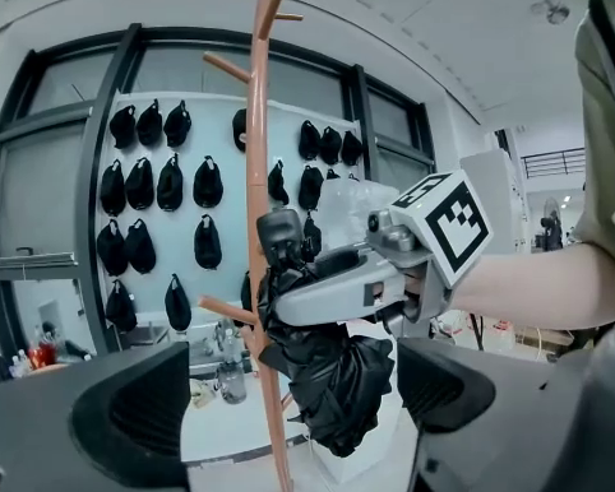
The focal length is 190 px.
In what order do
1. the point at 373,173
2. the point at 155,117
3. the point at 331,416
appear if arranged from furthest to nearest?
the point at 373,173
the point at 155,117
the point at 331,416

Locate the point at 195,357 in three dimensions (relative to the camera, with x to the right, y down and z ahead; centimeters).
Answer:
(-66.2, 66.4, 95.7)

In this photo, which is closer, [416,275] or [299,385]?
[416,275]

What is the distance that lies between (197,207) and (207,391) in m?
0.926

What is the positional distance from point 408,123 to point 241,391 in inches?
104.87

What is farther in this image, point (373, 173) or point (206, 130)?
point (373, 173)

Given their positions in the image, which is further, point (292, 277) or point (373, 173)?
point (373, 173)

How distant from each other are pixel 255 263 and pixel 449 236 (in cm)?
23.5

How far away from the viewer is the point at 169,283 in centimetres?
85.6

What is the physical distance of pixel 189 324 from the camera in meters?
0.907

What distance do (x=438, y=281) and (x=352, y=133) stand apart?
1484 millimetres

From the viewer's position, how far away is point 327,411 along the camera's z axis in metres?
0.157

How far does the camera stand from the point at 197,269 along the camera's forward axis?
922mm

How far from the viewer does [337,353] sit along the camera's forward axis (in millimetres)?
164

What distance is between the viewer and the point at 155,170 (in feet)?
2.624

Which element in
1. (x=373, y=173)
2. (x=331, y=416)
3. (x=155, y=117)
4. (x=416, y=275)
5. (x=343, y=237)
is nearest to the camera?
(x=416, y=275)

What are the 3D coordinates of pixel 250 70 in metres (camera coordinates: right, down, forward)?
(-0.093, -0.291, 0.248)

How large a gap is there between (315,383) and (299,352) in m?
0.038

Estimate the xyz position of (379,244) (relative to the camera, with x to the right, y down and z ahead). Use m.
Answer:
(0.065, -0.002, 0.169)

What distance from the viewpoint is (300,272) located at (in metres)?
0.157

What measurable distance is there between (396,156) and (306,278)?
5.388ft

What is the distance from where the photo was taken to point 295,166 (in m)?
1.136

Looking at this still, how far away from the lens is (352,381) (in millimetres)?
162
